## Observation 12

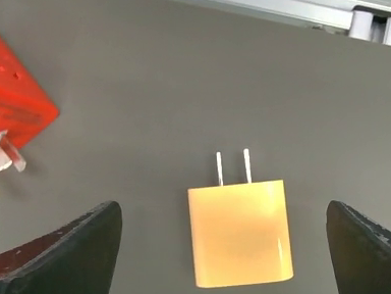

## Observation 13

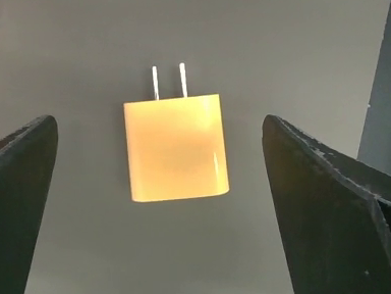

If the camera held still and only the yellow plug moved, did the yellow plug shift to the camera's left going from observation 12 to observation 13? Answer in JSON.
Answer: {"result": "yes"}
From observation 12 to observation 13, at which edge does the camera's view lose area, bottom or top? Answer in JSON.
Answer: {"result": "top"}
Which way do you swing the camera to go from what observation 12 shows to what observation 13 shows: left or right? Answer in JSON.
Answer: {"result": "right"}
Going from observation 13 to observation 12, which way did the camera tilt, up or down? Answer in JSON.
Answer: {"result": "up"}
